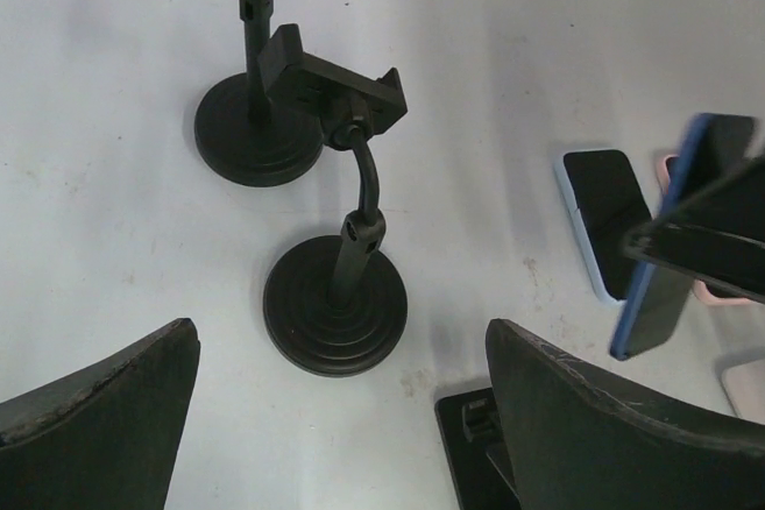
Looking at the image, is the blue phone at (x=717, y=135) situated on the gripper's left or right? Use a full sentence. The lateral correction needed for the blue phone at (x=717, y=135) is to the right.
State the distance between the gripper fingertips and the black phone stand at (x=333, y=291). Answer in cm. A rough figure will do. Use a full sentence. The separation between the fingertips and the black phone stand at (x=333, y=291) measures 20 centimeters.
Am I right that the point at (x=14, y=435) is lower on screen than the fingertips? Yes.
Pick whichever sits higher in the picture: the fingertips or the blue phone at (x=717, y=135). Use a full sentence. The blue phone at (x=717, y=135) is higher in the picture.
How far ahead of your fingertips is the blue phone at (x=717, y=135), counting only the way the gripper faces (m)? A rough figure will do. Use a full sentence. Looking down the gripper's axis, the fingertips are behind the blue phone at (x=717, y=135) by 0.13 meters.
